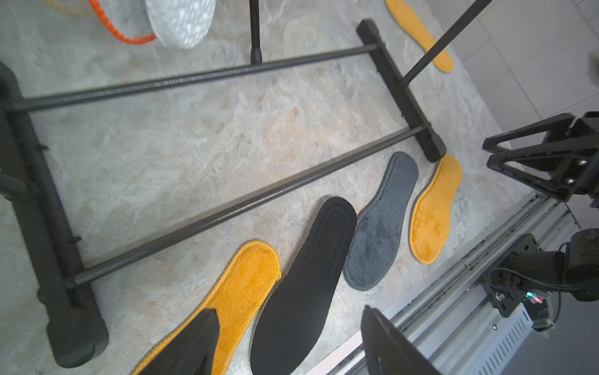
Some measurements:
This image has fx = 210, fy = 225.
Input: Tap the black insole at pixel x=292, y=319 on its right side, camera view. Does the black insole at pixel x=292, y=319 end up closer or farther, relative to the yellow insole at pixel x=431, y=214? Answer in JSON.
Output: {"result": "farther"}
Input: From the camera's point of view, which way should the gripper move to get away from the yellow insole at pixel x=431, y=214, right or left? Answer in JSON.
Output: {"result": "left"}
